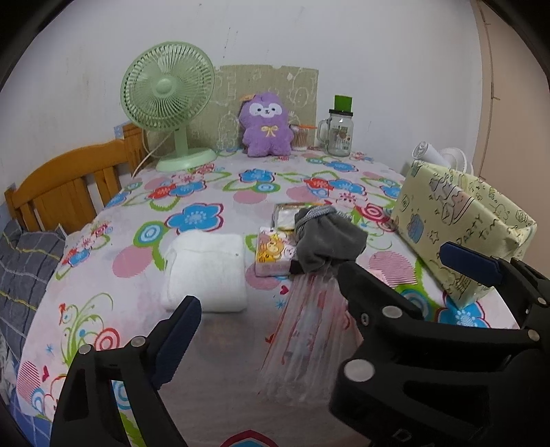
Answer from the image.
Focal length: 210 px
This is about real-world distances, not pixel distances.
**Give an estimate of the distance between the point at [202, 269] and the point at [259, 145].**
About 44 centimeters.

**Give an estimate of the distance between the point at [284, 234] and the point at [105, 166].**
About 70 centimeters.

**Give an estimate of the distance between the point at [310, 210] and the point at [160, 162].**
About 49 centimeters.

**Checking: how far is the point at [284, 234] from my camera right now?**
About 21 centimeters.

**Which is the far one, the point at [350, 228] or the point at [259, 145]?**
The point at [259, 145].

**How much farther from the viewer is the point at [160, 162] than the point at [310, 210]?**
About 31 centimeters.

